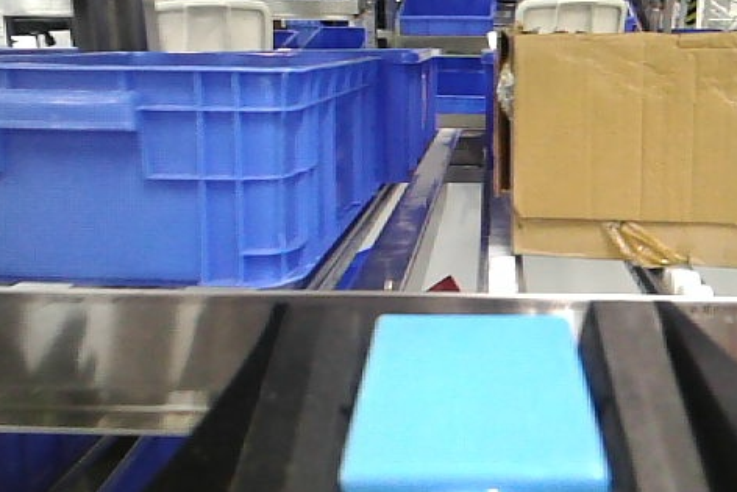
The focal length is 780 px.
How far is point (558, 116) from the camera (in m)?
0.624
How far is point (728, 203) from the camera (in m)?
0.619
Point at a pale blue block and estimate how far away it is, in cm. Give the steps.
Pixel: (478, 424)
Edges: (348, 431), (600, 431)
Apparent size = 600 - 348 = 252 px
Physical size: about 2.8 cm
Distance from the camera = focal length * physical size / apparent size = 780 * 2.8 / 252 = 8.7 cm
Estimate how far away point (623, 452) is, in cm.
8.4
